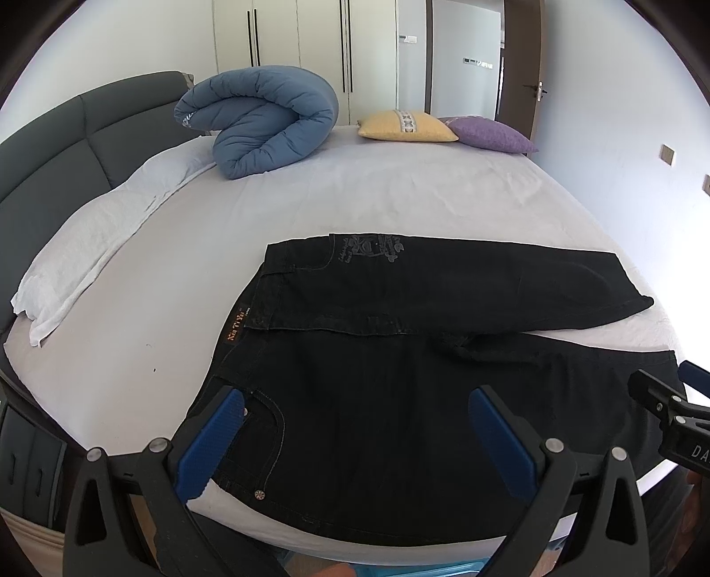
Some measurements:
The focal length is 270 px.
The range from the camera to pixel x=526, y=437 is 6.8 centimeters.
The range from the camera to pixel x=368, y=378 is 27.9 centimeters.
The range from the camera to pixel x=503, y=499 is 17.3 centimeters.
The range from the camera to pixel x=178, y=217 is 63.2 centimeters.
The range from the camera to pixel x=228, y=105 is 73.8 centimeters.
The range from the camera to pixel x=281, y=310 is 34.9 centimeters.
